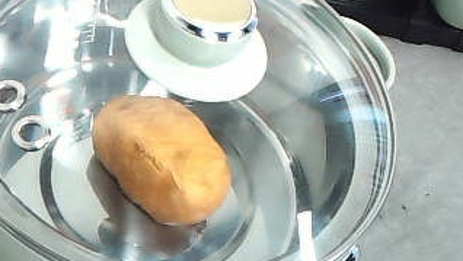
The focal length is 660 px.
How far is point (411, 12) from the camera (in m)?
0.639
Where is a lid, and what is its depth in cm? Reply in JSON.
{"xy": [38, 34], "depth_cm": 38.4}
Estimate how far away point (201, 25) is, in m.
0.294
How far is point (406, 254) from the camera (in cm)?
50.9
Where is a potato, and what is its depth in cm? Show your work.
Pixel: (155, 145)
Edges: (109, 103), (214, 208)
Span in the image = sqrt((214 - 109)**2 + (208 - 103)**2) = 148 px
Real span ~ 8.9 cm
Depth = focal length * real span / span in the image = 660 * 8.9 / 148 = 39.7 cm
